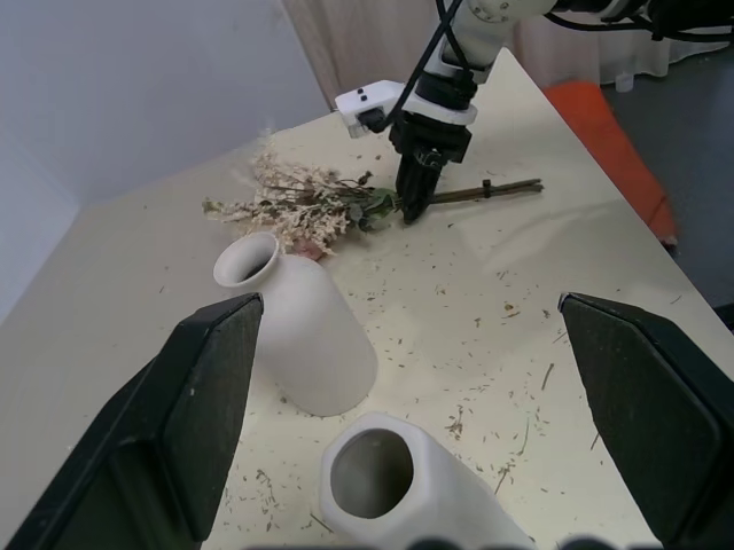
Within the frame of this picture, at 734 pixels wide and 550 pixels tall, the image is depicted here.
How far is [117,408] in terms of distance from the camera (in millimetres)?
63

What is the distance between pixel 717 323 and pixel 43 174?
3.066ft

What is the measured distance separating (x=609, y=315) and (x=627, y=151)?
1001mm

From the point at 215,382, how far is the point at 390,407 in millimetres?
253

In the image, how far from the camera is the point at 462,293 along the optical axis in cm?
35.8

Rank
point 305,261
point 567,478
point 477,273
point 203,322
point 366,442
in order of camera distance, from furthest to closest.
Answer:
point 477,273
point 305,261
point 567,478
point 366,442
point 203,322

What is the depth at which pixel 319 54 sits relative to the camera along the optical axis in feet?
3.78

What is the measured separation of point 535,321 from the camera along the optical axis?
0.32 metres

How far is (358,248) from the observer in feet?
1.48

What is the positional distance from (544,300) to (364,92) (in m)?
0.23

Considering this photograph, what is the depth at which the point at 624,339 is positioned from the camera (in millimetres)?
79

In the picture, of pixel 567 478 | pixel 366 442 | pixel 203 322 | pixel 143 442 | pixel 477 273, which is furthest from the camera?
pixel 477 273

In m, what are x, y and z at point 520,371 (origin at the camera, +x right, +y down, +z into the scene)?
(0.099, 0.061, 0.294)

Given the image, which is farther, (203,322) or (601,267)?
(601,267)

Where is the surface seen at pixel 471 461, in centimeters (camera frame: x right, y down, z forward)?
(6.1, 10.9, 26.6)

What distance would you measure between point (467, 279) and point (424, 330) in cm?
5.7

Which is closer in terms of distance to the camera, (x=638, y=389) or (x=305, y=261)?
(x=638, y=389)

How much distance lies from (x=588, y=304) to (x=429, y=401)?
22.5 cm

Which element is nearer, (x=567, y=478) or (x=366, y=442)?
(x=366, y=442)

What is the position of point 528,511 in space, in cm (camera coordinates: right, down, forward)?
(8.4, 12.3, 23.7)

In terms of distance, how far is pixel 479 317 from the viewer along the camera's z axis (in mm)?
336

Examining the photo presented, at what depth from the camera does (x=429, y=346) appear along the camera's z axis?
337mm

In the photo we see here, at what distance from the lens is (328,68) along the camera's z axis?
1174mm
